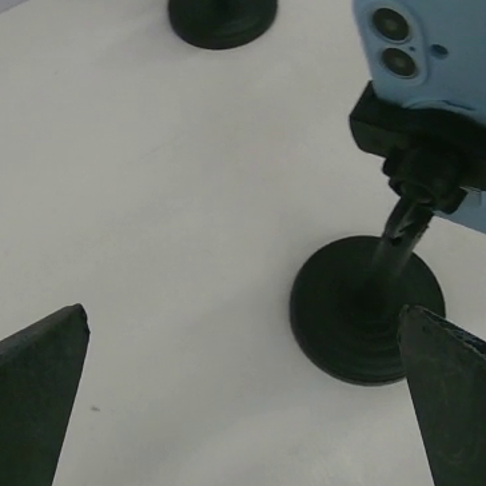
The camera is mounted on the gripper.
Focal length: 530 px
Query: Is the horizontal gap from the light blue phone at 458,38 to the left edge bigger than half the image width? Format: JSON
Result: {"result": "yes"}
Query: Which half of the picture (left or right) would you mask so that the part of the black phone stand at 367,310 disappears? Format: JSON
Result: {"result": "right"}
